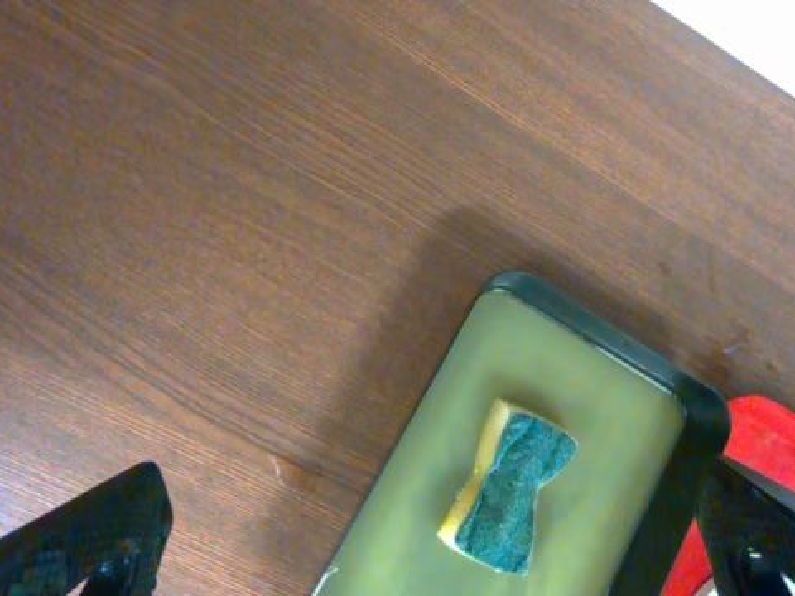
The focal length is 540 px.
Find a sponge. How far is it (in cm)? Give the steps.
Position in the image: (525, 452)
Edge pixels: (479, 561), (540, 418)
Size in pixels = √((540 - 479)² + (561 - 418)²) = 155 px
Physical size ≈ 9.1 cm
Distance from the camera = focal length × physical size / size in pixels = 540 × 9.1 / 155 = 31.7 cm
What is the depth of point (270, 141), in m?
0.34
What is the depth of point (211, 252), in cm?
32.4
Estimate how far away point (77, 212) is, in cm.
31.1
